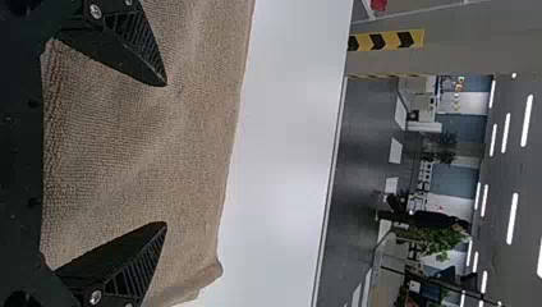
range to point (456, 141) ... 11.8 metres.
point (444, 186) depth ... 12.3 metres.
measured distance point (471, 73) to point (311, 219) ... 2.5 metres.
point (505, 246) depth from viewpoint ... 6.8 metres.
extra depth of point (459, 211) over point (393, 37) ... 9.8 metres.
